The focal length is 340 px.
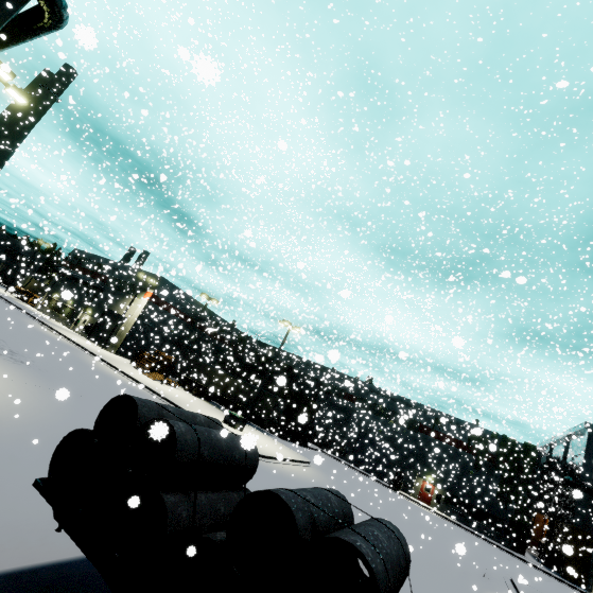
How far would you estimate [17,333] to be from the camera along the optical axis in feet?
84.1

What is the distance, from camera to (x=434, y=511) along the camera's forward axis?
38.1m

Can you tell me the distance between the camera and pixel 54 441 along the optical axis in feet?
34.6

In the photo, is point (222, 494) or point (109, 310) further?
point (109, 310)

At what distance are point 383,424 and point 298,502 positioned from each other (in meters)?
46.6

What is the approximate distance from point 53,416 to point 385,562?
44.2 ft

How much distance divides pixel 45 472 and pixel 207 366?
115 feet

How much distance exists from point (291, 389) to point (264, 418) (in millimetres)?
6220

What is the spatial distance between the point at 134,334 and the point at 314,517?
144ft

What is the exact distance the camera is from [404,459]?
143 feet

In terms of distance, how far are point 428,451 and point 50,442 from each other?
142ft

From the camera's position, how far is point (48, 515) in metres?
7.06

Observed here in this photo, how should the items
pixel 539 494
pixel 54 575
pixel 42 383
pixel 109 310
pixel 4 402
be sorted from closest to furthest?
pixel 54 575 < pixel 4 402 < pixel 42 383 < pixel 109 310 < pixel 539 494

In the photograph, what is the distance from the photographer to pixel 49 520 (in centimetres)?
692

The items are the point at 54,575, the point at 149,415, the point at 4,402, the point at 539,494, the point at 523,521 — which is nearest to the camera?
the point at 149,415

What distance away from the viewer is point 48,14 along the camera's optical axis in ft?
45.2

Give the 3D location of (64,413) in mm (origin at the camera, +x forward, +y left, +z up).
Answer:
(13475, 9145, -4602)

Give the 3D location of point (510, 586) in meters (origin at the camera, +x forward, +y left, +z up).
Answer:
(20.27, -12.79, -17.29)

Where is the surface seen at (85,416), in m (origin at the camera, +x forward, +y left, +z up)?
(14.31, 8.83, -5.02)

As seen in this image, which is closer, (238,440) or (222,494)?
(222,494)

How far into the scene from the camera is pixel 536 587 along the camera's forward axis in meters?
24.1

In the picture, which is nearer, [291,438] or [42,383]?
[42,383]

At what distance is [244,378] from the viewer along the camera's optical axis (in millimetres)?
45669
